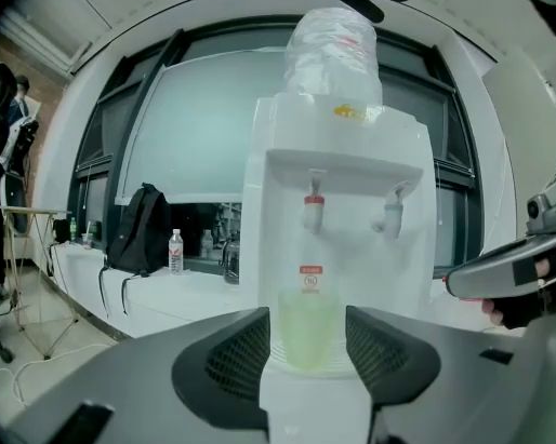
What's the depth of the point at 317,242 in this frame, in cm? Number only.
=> 23.7
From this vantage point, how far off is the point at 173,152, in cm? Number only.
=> 98.2
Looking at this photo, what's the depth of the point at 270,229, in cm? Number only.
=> 23.2
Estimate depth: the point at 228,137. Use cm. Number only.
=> 92.6
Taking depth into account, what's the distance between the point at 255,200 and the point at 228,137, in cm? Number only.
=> 89.8
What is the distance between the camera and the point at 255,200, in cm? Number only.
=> 21.6
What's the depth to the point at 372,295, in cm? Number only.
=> 22.4
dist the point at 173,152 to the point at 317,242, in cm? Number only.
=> 117.1
